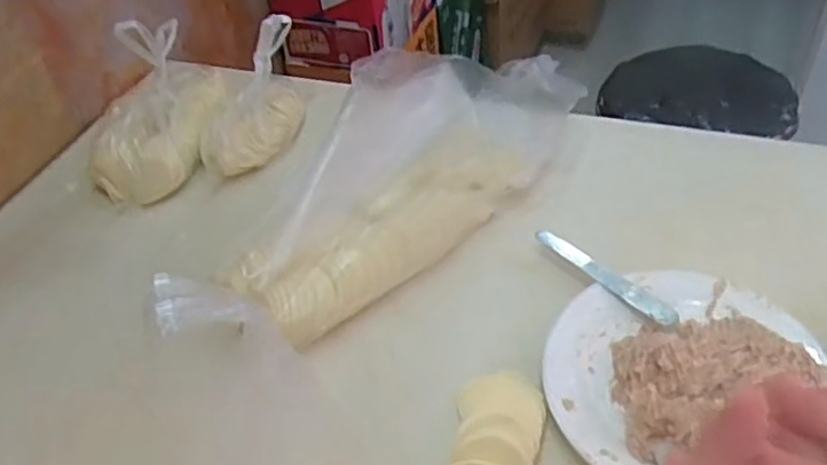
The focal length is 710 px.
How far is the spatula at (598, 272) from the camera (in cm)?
65.6
